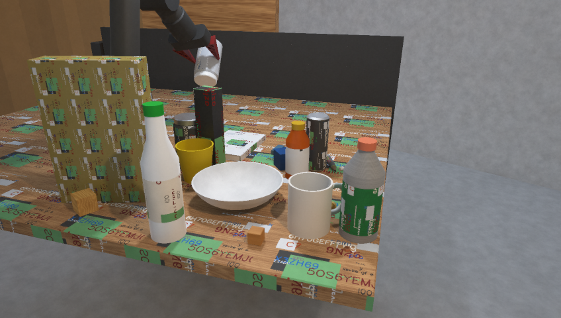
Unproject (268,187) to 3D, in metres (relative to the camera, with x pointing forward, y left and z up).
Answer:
(0.788, 0.026, -0.059)

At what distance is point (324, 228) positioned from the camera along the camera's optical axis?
643 millimetres

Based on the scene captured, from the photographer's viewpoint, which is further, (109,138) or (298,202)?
(109,138)

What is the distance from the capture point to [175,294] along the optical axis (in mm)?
1800

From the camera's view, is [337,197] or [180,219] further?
[337,197]

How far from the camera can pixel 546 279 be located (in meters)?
1.924

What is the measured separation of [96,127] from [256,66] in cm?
96.3

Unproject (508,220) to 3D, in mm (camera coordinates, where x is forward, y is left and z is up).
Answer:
(2441, -1488, -404)

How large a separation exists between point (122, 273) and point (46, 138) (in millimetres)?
1445

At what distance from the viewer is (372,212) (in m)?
0.610

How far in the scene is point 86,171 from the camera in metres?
0.723

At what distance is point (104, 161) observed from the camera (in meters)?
0.716

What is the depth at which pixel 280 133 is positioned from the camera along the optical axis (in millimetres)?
1160

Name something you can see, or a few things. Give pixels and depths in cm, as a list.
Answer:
- block [256,235]: 61.5 cm
- bottle [362,194]: 59.5 cm
- can [317,140]: 86.3 cm
- mug [310,205]: 61.6 cm

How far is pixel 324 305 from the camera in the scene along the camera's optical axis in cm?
174.1

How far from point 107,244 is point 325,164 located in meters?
0.497

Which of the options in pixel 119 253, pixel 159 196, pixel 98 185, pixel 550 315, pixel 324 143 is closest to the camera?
pixel 159 196

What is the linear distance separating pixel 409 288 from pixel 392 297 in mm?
118
